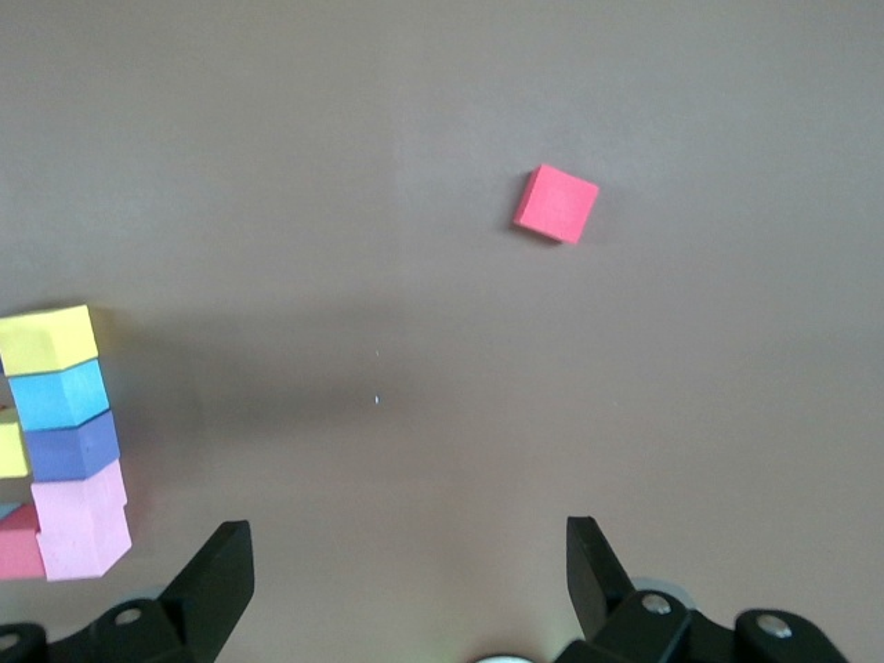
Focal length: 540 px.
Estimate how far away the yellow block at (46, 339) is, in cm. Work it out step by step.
Actual size ≈ 6.4 cm
Edge pixels: (42, 311), (51, 371)
Size in pixels = √((51 - 42)² + (371 - 311)²) = 61 px
Depth = focal length × actual size / size in pixels = 540 × 6.4 / 61 = 56.7 cm
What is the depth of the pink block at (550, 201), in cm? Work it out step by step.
Actual size ≈ 6.5 cm
Edge pixels: (525, 192), (587, 216)
Size in pixels = √((587 - 525)² + (216 - 192)²) = 66 px
Depth = focal length × actual size / size in pixels = 540 × 6.5 / 66 = 53.2 cm
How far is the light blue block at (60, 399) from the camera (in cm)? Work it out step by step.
Actual size ≈ 6.1 cm
Edge pixels: (54, 372), (66, 427)
Size in pixels = √((66 - 54)² + (427 - 372)²) = 56 px
Depth = focal length × actual size / size in pixels = 540 × 6.1 / 56 = 58.8 cm
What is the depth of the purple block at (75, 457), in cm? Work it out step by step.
Actual size ≈ 6.0 cm
Edge pixels: (68, 428), (82, 480)
Size in pixels = √((82 - 68)² + (480 - 428)²) = 54 px
Depth = focal length × actual size / size in pixels = 540 × 6.0 / 54 = 60.0 cm
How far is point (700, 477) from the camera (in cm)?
63.6
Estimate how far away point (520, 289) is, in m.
0.59
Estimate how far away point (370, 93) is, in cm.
55.4
